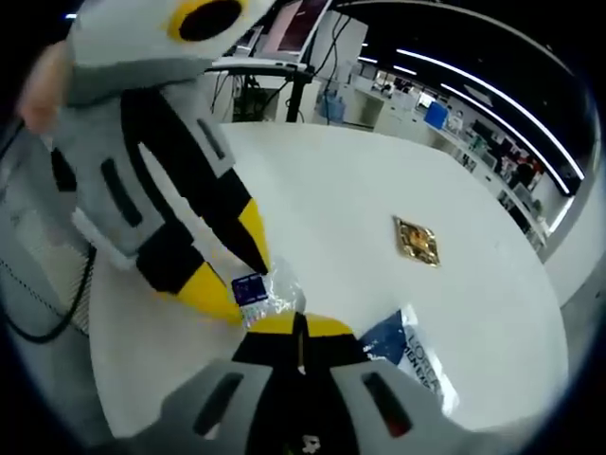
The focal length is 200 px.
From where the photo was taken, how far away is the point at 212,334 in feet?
0.33

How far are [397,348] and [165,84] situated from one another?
0.21 metres

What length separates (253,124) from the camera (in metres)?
0.35

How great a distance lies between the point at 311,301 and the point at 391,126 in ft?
9.14

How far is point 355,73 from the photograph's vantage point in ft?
9.11

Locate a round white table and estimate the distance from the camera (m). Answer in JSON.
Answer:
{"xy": [379, 180], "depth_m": 0.287}

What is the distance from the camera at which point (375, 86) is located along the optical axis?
9.145ft

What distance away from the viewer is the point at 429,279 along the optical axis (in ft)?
0.55

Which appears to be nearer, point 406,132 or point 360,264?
point 360,264

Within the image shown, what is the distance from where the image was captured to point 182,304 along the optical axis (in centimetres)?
10.8

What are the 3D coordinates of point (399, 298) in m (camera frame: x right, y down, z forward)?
(0.083, 0.061, 0.147)

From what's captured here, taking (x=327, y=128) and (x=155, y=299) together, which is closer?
(x=155, y=299)

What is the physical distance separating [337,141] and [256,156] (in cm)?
18.8

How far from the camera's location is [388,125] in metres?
2.27

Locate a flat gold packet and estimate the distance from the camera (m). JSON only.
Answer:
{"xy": [417, 240], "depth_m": 0.205}

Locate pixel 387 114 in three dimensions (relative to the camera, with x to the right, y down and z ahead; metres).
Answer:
(1.185, -1.542, 2.235)

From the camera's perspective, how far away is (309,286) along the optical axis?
5.55 inches

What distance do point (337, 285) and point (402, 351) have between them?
0.07 metres

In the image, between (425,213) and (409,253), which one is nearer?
(409,253)
